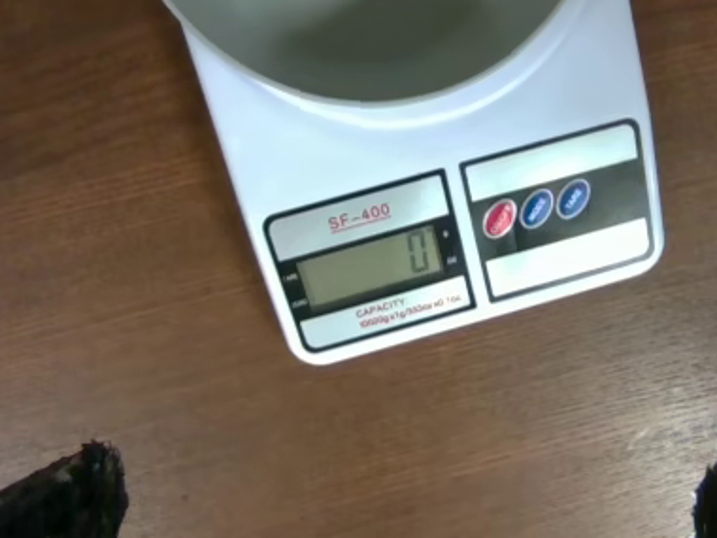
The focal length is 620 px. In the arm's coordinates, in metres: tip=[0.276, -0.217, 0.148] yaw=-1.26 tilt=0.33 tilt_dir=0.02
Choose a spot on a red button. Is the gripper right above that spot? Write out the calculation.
Red button: at (502, 214)
Where the gripper would land: (383, 309)
Gap right in the picture ≈ 0.044 m
Gap up in the picture ≈ 0.036 m
Picture right, in the arm's axes = (cos(yaw), sin(yaw)) = (cos(-1.26), sin(-1.26)) = (0.306, -0.952)
Picture up, in the arm's axes = (-sin(yaw), cos(yaw)) = (0.952, 0.306)
Move = gap right × picture right + gap up × picture up = 0.044 × (0.306, -0.952) + 0.036 × (0.952, 0.306) = (0.048, -0.031) m
Goal = tip + move = (0.276, -0.217) + (0.048, -0.031) = (0.324, -0.248) m
Distance to move = √(0.048² + (-0.031)²) = 0.057 m
Lined up (within 0.02 m)? 0.057 ≥ 0.02, so no
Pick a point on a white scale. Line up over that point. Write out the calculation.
White scale: at (431, 225)
Where the gripper would land: (383, 309)
Gap right in the picture ≈ 0.016 m
Gap up in the picture ≈ 0.031 m
Picture right, in the arm's axes = (cos(yaw), sin(yaw)) = (cos(-1.26), sin(-1.26)) = (0.306, -0.952)
Picture up, in the arm's axes = (-sin(yaw), cos(yaw)) = (0.952, 0.306)
Move = gap right × picture right + gap up × picture up = 0.016 × (0.306, -0.952) + 0.031 × (0.952, 0.306) = (0.034, -0.006) m
Goal = tip + move = (0.276, -0.217) + (0.034, -0.006) = (0.310, -0.223) m
Distance to move = √(0.034² + (-0.006)²) = 0.035 m
Lined up before the move (within 0.02 m)? 0.035 ≥ 0.02, so no
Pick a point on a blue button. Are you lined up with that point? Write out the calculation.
Blue button: at (574, 195)
Where the gripper would land: (383, 309)
Gap right in the picture ≈ 0.071 m
Gap up in the picture ≈ 0.043 m
Picture right, in the arm's axes = (cos(yaw), sin(yaw)) = (cos(-1.26), sin(-1.26)) = (0.306, -0.952)
Picture up, in the arm's axes = (-sin(yaw), cos(yaw)) = (0.952, 0.306)
Move = gap right × picture right + gap up × picture up = 0.071 × (0.306, -0.952) + 0.043 × (0.952, 0.306) = (0.063, -0.054) m
Goal = tip + move = (0.276, -0.217) + (0.063, -0.054) = (0.339, -0.271) m
Distance to move = √(0.063² + (-0.054)²) = 0.083 m
Lined up (within 0.02 m)? 0.083 ≥ 0.02, so no
